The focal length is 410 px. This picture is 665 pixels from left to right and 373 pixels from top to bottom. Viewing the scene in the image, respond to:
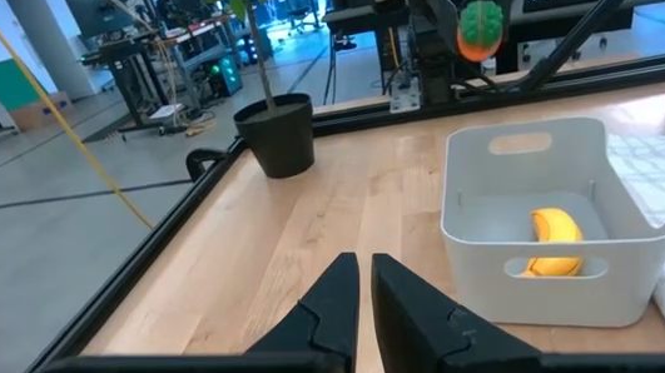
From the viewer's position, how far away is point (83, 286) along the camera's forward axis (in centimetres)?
199.8

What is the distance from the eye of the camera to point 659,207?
0.329m

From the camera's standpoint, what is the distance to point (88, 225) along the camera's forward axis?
8.651 ft

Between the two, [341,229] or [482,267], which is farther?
[341,229]

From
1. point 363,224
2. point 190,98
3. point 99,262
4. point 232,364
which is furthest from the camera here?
point 190,98

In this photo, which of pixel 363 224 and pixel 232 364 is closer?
pixel 232 364

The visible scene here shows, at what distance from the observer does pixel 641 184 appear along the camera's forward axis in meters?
0.361

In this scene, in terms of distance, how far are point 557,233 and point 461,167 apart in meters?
0.125

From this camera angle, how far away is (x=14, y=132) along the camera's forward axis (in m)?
5.430

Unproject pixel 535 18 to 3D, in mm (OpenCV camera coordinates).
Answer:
(430, -357, 872)

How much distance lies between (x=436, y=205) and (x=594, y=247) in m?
0.224

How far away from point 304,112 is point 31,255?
2.663 meters

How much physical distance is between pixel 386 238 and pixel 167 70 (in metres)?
4.267

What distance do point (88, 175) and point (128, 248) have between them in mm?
1696

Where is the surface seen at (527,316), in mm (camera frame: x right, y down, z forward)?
(132, 88, 270)

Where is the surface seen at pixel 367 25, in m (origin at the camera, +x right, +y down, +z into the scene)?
(0.093, -0.429, 1.101)

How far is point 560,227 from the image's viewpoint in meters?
0.319

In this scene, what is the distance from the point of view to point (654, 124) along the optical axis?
0.486 meters

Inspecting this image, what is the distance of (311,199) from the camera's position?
1.728ft

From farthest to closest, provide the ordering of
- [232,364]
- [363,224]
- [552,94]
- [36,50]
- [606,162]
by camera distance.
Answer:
1. [36,50]
2. [552,94]
3. [363,224]
4. [606,162]
5. [232,364]

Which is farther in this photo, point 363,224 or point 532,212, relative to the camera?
point 363,224

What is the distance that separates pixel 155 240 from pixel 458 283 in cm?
38.0

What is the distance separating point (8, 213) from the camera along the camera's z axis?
3202mm
